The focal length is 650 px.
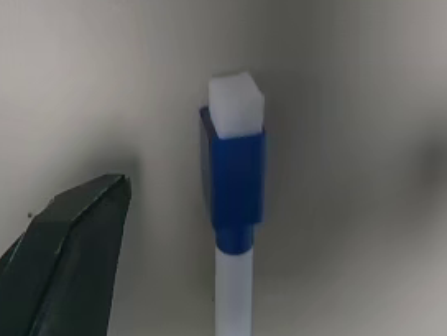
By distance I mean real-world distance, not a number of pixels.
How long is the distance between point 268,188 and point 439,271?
6.0 cm

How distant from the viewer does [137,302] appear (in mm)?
154

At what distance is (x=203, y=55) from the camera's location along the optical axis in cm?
11.8

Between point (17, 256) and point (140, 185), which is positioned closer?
point (17, 256)

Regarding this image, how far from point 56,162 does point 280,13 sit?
51 mm

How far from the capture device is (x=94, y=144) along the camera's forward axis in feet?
0.409

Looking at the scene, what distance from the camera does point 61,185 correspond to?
129 mm

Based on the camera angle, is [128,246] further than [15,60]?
Yes

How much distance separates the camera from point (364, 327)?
17.8 centimetres

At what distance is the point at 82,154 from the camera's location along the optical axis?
0.126m

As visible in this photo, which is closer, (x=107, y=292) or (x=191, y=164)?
(x=107, y=292)

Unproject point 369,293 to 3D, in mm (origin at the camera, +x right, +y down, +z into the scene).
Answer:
(38, 33, 170)

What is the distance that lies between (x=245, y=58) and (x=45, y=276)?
5.6cm

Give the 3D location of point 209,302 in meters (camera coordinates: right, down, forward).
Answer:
(-0.003, 0.032, 0.159)

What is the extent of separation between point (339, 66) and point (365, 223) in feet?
0.146

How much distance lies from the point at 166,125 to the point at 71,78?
2.1 cm

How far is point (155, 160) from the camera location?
0.130 meters

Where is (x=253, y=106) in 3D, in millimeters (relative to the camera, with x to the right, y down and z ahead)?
(6, -12, 120)

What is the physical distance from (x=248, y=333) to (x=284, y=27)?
0.077 metres

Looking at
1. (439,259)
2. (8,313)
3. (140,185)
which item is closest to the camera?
(8,313)

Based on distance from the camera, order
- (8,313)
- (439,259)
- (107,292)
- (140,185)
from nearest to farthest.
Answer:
(8,313), (107,292), (140,185), (439,259)

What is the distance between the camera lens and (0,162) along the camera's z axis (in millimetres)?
122

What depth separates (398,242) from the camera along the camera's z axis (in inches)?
6.34
